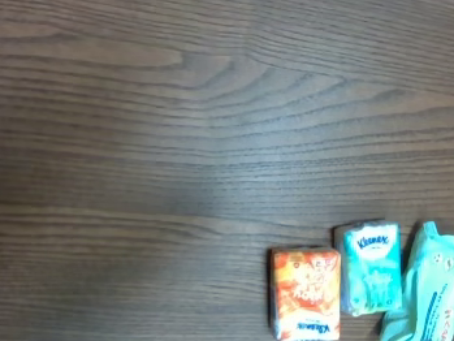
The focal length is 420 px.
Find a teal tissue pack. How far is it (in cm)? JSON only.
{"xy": [366, 240], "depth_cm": 34.0}
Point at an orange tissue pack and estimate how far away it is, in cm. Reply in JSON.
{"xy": [305, 270], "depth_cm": 32.8}
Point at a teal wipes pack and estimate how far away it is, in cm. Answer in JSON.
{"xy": [444, 260], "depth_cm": 36.8}
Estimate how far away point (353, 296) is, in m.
0.34
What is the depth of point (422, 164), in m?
0.38
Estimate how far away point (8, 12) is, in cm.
27.8
